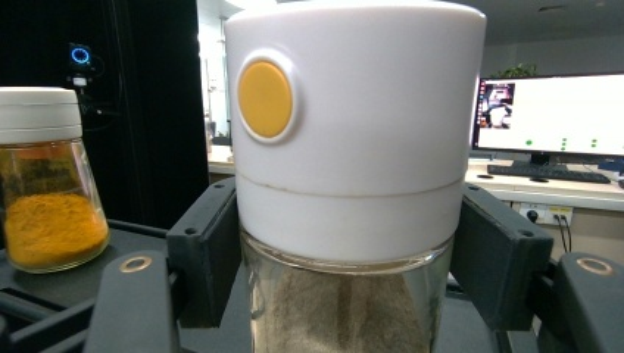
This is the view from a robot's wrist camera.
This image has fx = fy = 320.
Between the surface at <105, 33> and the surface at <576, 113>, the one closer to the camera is the surface at <105, 33>.
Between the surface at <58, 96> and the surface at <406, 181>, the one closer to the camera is the surface at <406, 181>.
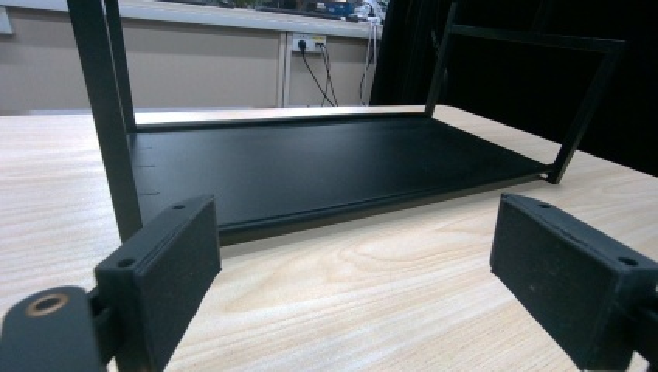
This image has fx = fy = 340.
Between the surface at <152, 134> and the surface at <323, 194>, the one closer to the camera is the surface at <323, 194>.
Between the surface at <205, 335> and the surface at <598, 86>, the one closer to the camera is the surface at <205, 335>.
